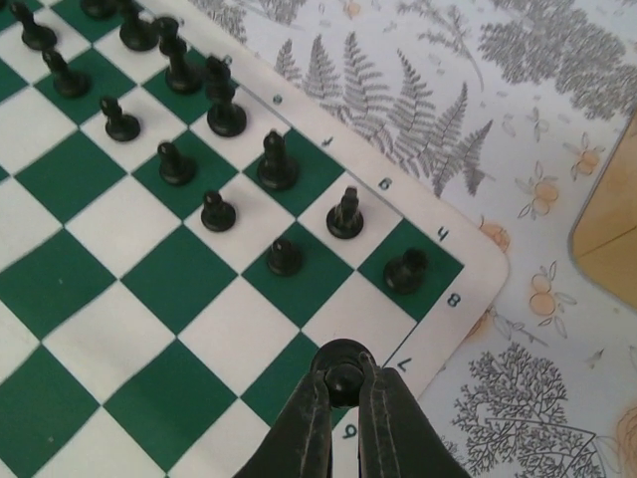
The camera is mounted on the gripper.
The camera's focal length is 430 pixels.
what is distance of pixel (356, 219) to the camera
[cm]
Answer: 19.4 cm.
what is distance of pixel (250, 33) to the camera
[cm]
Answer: 24.5 cm.
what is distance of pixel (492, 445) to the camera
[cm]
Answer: 17.4 cm.
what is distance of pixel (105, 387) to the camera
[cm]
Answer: 17.5 cm.
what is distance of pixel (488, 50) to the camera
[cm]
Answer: 25.1 cm.
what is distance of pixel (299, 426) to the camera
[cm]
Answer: 6.7 cm.
